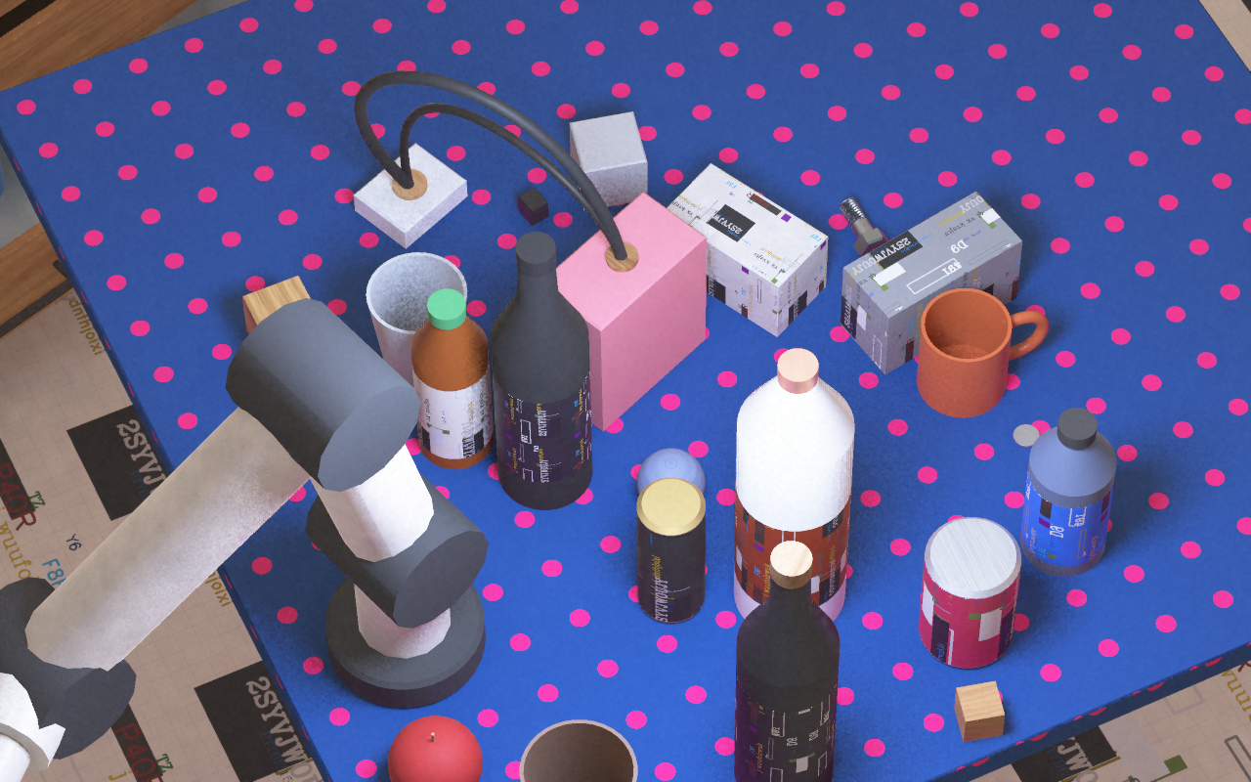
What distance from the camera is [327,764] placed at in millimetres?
3477

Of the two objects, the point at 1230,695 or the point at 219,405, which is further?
the point at 1230,695

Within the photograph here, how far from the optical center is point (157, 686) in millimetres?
4544

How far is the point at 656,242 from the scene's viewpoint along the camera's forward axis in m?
3.58

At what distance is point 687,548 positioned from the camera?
3460 mm

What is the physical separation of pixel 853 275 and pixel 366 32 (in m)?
0.52

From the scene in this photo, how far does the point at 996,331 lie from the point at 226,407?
627 millimetres

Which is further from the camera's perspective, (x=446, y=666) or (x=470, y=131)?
(x=470, y=131)

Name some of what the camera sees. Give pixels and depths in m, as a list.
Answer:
- box (754, 249): 3.666 m
- bottle (793, 482): 3.355 m

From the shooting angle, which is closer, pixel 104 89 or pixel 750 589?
pixel 750 589

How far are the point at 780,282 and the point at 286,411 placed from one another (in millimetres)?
616

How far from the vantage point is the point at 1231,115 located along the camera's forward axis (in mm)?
3829

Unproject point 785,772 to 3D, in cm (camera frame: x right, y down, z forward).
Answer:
(12.0, 28.7, 339.8)

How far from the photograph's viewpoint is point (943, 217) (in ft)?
12.04

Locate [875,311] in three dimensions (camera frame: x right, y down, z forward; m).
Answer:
(0.201, -0.064, 3.632)

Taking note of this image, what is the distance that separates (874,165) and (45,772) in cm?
118.8

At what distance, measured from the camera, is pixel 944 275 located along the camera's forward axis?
3637 mm

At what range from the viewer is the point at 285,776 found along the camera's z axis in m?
4.48
